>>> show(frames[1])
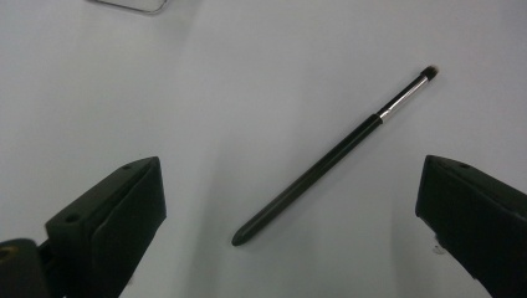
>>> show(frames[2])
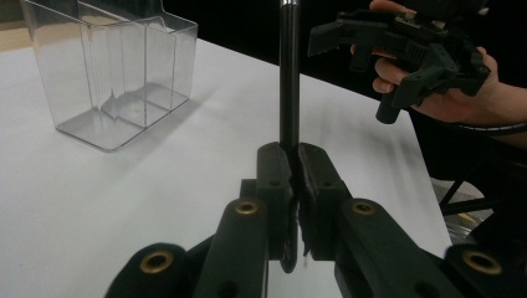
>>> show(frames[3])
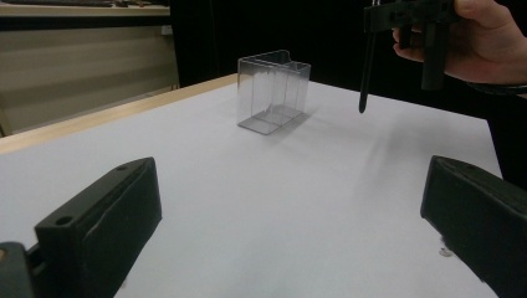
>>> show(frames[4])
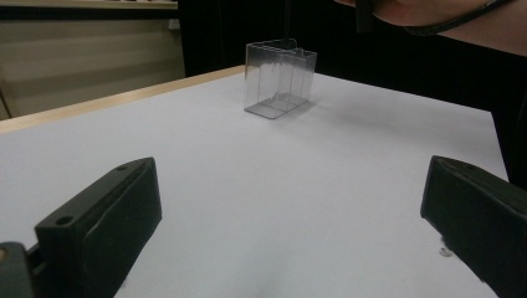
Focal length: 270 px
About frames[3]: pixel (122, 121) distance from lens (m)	0.403
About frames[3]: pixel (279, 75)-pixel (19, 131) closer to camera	pixel (279, 75)
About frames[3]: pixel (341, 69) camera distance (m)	0.983
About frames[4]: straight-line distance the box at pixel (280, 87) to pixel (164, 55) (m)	1.583
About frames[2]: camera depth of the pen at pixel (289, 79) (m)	0.086
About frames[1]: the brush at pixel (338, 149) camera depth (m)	0.142
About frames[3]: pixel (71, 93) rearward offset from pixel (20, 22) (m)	0.536
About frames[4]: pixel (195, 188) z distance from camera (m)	0.252
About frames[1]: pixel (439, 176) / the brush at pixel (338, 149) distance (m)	0.070
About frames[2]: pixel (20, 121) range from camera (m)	0.218
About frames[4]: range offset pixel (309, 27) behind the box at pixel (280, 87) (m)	0.660
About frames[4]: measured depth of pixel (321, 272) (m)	0.185
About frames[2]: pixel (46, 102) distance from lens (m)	0.244
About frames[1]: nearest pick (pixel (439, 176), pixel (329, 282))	pixel (439, 176)
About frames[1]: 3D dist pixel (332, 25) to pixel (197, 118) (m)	0.106
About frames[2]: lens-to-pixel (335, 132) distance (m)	0.341
